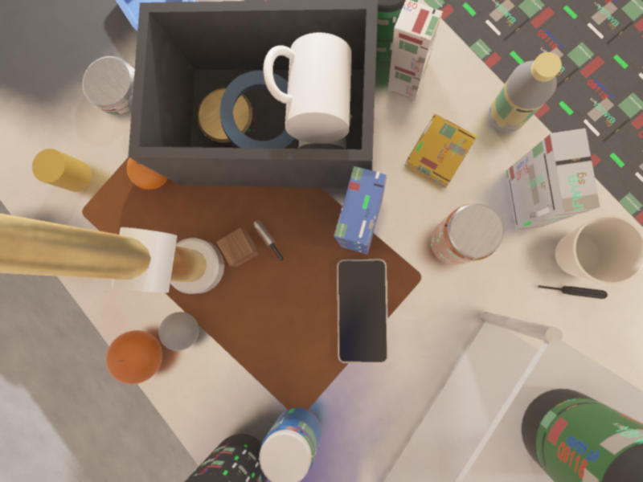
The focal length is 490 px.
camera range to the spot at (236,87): 64.9 cm
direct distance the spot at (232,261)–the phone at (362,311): 20.4 cm
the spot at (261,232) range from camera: 73.7 cm
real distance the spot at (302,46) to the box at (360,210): 20.8 cm
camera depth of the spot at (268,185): 74.8 cm
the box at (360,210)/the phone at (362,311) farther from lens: The phone
